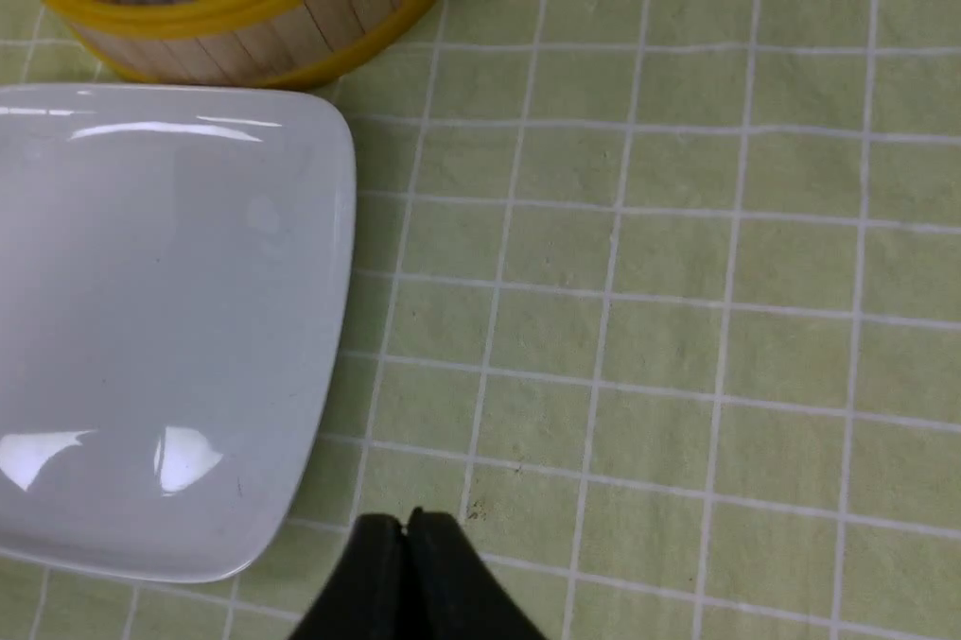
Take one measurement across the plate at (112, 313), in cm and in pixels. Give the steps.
Real span: about 24.0 cm
Opposite edges: (58, 567), (170, 87)
Span in the image = sqrt((170 - 58)^2 + (567 - 87)^2) = 493 px
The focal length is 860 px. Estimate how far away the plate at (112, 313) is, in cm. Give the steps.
Distance from the camera = focal length * real span / span in the image = 860 * 24.0 / 493 = 41.9 cm
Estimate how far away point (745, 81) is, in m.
0.374
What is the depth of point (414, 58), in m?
0.421
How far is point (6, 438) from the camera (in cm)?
42.6
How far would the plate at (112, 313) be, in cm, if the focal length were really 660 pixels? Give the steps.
Distance from the camera = focal length * real span / span in the image = 660 * 24.0 / 493 = 32.1 cm
